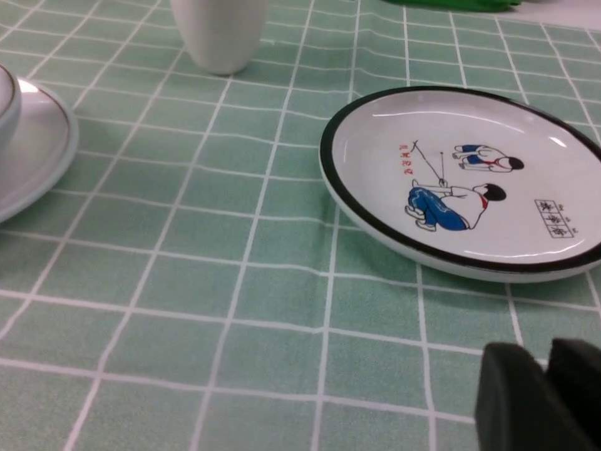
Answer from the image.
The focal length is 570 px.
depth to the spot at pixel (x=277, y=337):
0.27 metres.
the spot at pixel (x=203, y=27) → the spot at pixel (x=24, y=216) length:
0.19 metres.
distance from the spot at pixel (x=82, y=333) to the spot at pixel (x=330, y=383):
0.12 metres.
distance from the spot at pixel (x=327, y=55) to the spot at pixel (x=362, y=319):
0.29 metres.
